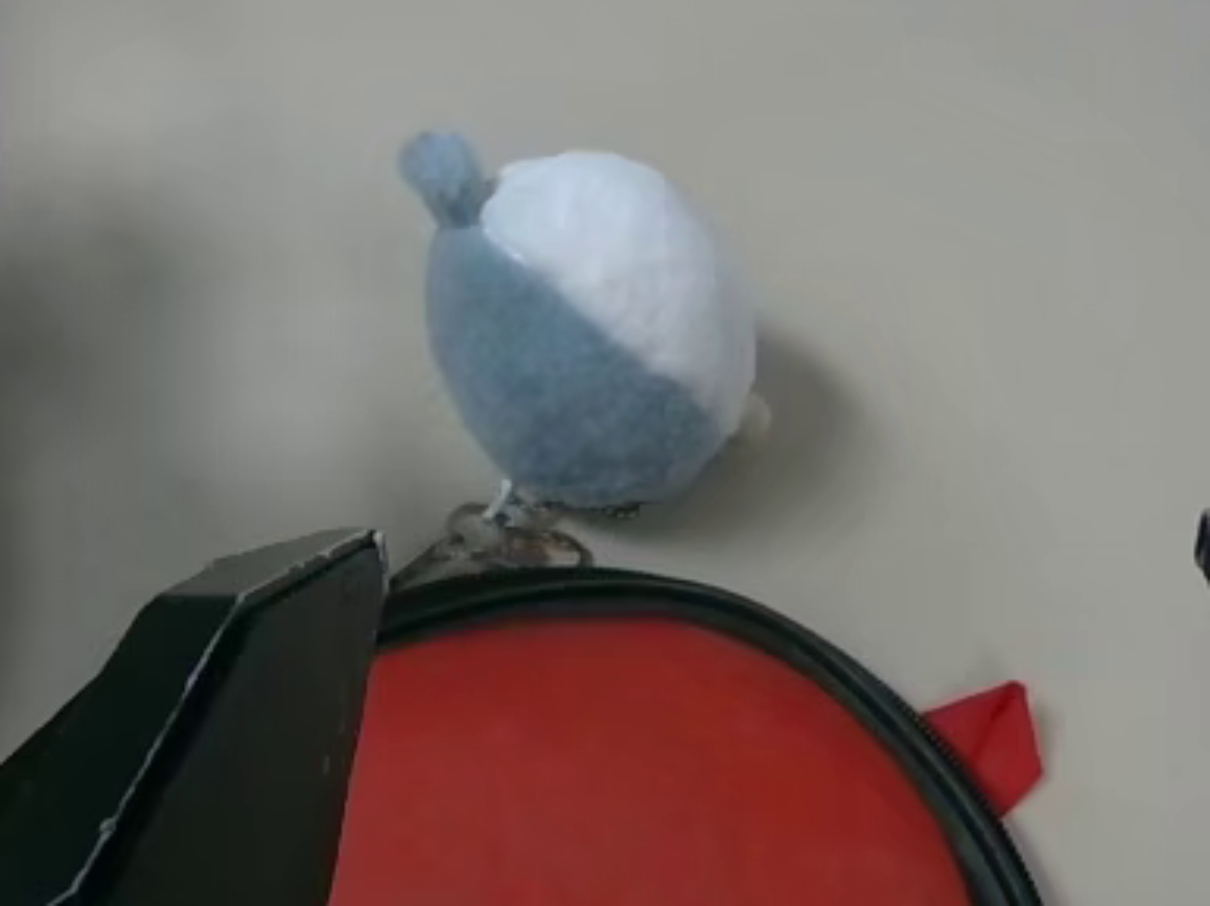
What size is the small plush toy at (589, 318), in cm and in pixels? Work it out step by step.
Real span ≈ 7.6 cm
Opposite edges: (562, 154), (621, 506)
Span in the image = √((621 − 562)² + (506 − 154)²) = 357 px
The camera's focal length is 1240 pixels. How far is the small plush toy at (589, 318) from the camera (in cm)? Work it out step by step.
Depth = focal length × real span / span in the image = 1240 × 7.6 / 357 = 26.4 cm
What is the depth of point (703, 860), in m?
0.218
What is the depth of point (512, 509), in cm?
27.8
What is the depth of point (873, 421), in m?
0.299
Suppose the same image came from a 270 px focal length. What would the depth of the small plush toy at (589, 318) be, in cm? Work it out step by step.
Depth = focal length × real span / span in the image = 270 × 7.6 / 357 = 5.7 cm
